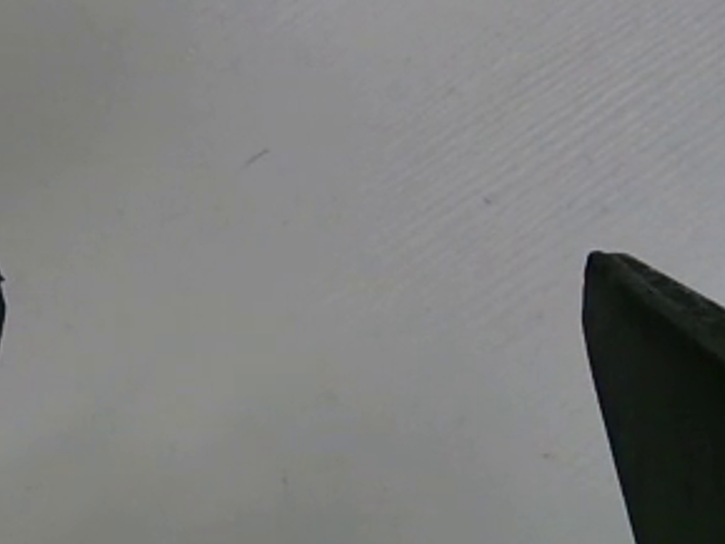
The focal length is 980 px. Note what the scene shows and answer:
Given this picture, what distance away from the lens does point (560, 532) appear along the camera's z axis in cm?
36.3

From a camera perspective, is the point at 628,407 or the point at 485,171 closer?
the point at 628,407

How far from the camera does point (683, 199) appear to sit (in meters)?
0.350

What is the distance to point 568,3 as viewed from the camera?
0.338m

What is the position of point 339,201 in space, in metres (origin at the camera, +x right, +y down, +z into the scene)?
(-0.008, -0.025, 0.342)

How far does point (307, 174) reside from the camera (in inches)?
13.37

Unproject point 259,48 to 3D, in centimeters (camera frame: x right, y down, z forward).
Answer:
(-3.6, -7.7, 33.3)

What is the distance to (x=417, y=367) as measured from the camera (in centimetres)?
35.1

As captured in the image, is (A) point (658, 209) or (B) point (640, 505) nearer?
(B) point (640, 505)

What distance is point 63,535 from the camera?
35.0 centimetres

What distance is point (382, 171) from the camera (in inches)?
13.44

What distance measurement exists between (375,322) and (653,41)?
0.456 ft

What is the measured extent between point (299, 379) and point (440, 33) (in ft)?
0.427

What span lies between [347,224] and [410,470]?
9.0cm

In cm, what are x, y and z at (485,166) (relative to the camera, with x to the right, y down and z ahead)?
(4.3, -3.7, 34.4)

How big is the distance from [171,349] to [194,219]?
0.152ft

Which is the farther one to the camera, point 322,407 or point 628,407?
point 322,407

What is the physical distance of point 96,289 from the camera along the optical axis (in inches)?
13.38

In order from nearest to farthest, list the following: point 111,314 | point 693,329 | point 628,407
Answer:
point 693,329 < point 628,407 < point 111,314

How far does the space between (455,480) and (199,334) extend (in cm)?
10.4

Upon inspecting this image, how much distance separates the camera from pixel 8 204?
1.094 ft

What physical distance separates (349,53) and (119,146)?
86 mm

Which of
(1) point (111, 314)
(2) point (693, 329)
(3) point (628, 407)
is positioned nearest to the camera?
(2) point (693, 329)
